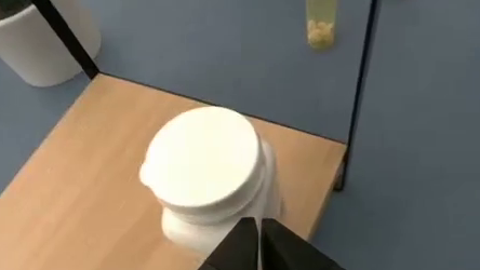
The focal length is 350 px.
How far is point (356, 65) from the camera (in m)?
0.281
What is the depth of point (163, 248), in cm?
19.2
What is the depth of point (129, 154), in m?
0.228
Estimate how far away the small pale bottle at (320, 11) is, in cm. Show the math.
True size ≈ 2.3 cm
Opposite edges: (306, 11), (336, 11)
Size in pixels = 336 − 306 = 30 px
Depth = focal length × true size / size in pixels = 350 × 2.3 / 30 = 26.8 cm
